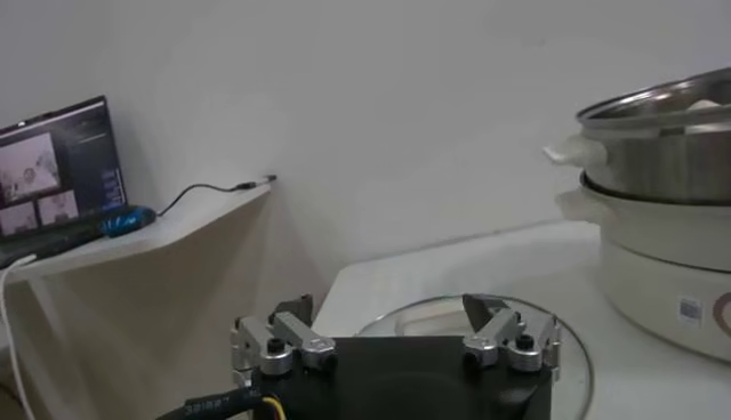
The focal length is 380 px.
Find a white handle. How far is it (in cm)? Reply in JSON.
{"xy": [579, 152], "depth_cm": 35.8}
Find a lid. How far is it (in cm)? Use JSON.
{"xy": [435, 316], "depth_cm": 41.2}
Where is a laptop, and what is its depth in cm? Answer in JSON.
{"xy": [62, 185], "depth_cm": 79.1}
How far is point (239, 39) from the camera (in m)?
0.715
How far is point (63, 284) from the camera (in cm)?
94.3
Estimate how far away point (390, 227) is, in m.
0.760
